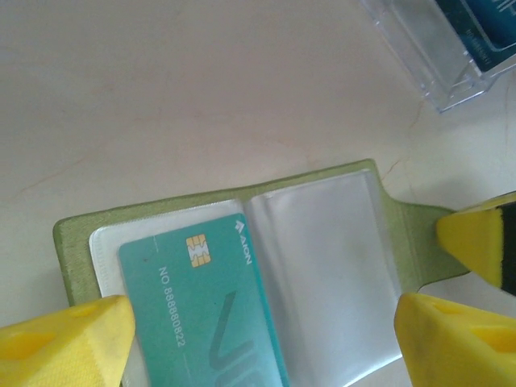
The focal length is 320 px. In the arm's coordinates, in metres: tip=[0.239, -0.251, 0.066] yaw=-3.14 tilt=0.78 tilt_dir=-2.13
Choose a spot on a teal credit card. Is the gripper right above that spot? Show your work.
Teal credit card: pixel (205, 330)
Where the gripper would land: (224, 298)
Error right in the image ≈ -0.007 m
Error up in the image ≈ -0.011 m
Image right, in the arm's axes = (cos(yaw), sin(yaw)) = (cos(-3.14), sin(-3.14)) = (-1.000, -0.002)
Image up, in the arm's axes = (-sin(yaw), cos(yaw)) = (0.002, -1.000)
Move = error right · image right + error up · image up = -0.007 · (-1.000, -0.002) + (-0.011) · (0.002, -1.000) = (0.007, 0.011) m
Target = tip + move = (0.239, -0.251) + (0.007, 0.011) = (0.246, -0.240) m
Length of the move = √(0.007² + 0.011²) = 0.013 m
Lined up (within 0.02 m)? 0.013 < 0.02, so yes
